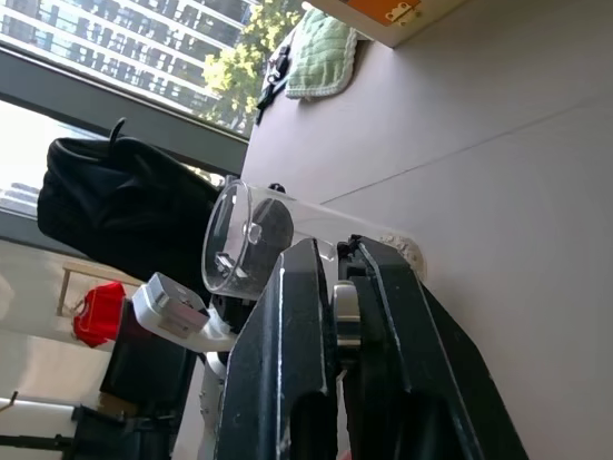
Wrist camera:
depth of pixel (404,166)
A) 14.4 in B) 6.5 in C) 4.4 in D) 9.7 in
A) 14.4 in
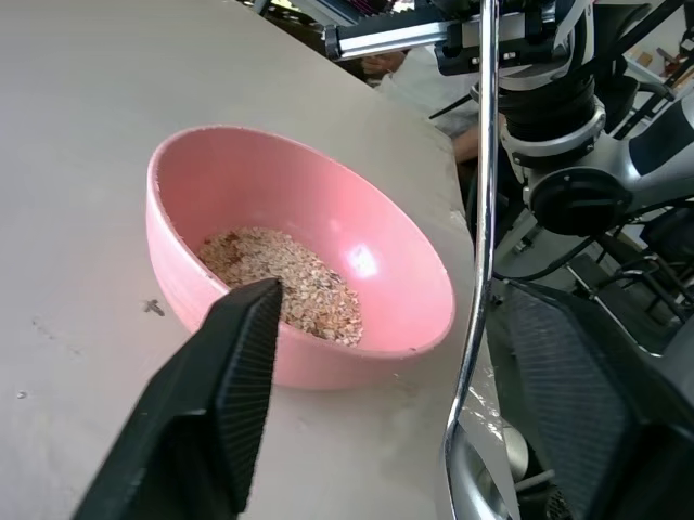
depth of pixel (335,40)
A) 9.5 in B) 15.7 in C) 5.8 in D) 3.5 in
C) 5.8 in
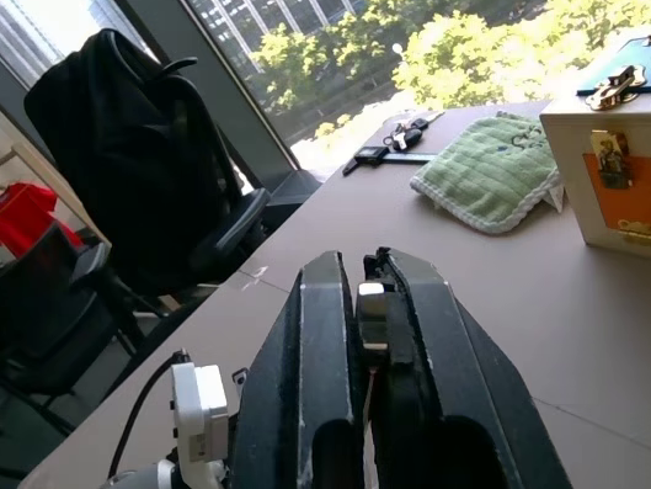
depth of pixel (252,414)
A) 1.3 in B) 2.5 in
B) 2.5 in
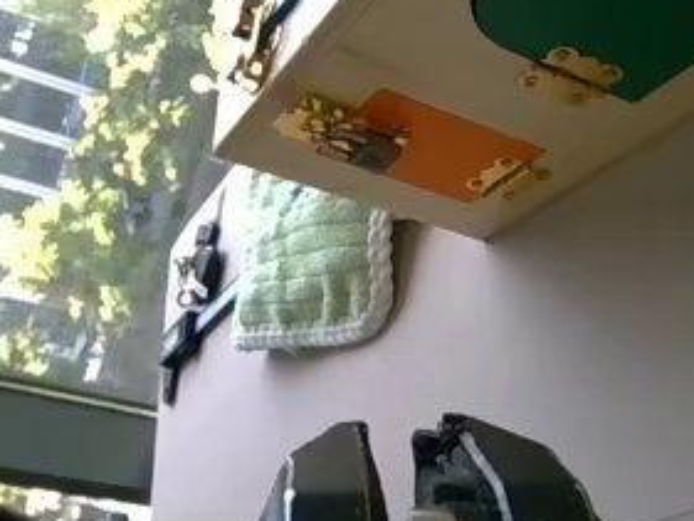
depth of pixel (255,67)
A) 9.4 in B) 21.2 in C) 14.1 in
C) 14.1 in
